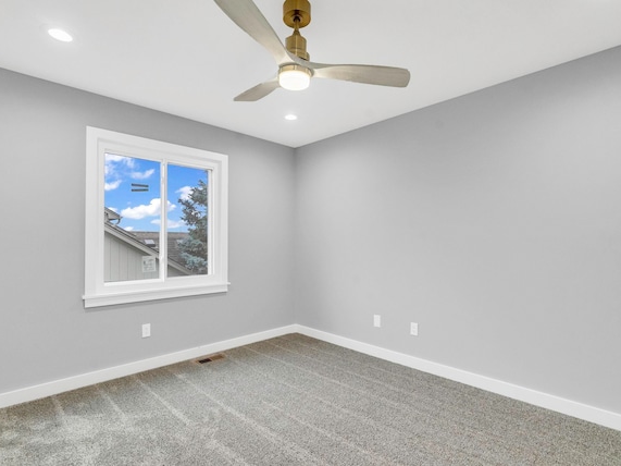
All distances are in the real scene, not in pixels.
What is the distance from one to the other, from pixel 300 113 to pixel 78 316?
2.68 metres

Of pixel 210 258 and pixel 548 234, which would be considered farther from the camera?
pixel 210 258

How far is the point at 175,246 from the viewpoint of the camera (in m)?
3.58

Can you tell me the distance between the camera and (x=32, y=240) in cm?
255

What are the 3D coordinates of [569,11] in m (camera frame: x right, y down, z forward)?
(1.43, -1.22, 1.92)

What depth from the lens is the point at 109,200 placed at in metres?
3.11

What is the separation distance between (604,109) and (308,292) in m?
3.25

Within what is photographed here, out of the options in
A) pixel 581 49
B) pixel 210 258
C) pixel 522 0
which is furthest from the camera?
pixel 210 258

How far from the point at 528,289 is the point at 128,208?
11.6ft

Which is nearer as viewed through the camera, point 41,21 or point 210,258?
point 41,21

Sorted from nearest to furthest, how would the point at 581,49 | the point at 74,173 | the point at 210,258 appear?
the point at 581,49, the point at 74,173, the point at 210,258

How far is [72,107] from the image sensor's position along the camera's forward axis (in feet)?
9.01

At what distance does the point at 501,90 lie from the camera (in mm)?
2780

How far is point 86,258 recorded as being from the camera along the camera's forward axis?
278 cm

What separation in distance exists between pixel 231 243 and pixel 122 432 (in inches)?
82.4

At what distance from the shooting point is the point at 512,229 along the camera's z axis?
2.73 m

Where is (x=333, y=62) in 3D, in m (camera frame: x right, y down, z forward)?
(0.16, -1.20, 2.39)

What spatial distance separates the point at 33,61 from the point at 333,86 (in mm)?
2193

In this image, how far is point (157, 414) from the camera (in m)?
2.36

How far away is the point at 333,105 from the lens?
315 centimetres

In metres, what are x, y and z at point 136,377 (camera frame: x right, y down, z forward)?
(-1.55, 1.28, 2.97)

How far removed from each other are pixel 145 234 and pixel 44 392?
4.96ft

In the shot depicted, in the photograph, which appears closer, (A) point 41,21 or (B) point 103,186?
(A) point 41,21
